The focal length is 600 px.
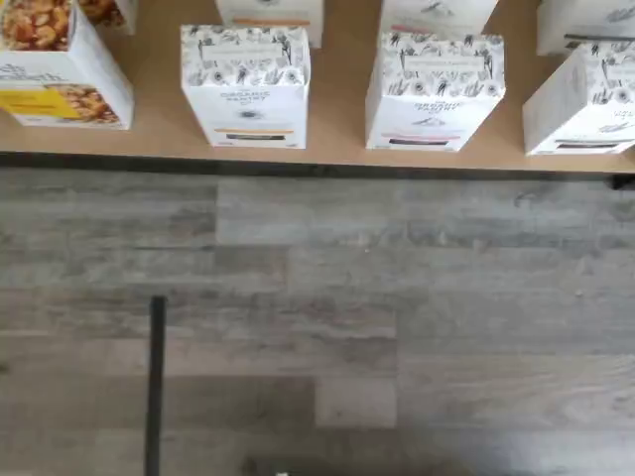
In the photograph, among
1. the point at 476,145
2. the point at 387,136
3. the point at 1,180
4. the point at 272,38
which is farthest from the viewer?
the point at 1,180

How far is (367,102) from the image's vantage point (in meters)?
0.732

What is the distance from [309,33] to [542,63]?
1.007ft

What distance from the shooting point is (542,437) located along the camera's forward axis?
0.780 m

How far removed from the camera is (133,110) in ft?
2.496

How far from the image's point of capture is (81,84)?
24.58 inches

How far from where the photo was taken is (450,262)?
814 mm

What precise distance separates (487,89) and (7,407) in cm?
69.4

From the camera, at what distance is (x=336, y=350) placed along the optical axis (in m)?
0.791

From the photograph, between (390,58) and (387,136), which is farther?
(387,136)

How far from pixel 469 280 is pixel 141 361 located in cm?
44.9

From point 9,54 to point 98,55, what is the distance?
93mm

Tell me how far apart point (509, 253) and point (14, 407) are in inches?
26.76

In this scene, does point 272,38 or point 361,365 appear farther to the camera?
point 361,365

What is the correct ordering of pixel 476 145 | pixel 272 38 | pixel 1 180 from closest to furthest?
pixel 272 38, pixel 476 145, pixel 1 180

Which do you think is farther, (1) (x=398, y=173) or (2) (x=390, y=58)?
(1) (x=398, y=173)

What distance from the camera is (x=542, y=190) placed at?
2.733 ft

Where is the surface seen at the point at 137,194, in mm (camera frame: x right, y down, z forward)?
(-258, -74, 820)

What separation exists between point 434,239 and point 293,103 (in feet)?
0.989

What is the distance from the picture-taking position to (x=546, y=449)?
777 mm

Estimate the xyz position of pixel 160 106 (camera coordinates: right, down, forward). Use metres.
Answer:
(-0.210, -0.180, 0.762)

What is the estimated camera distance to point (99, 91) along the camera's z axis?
25.41 inches

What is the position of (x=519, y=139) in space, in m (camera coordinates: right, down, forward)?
(0.247, -0.140, 0.767)
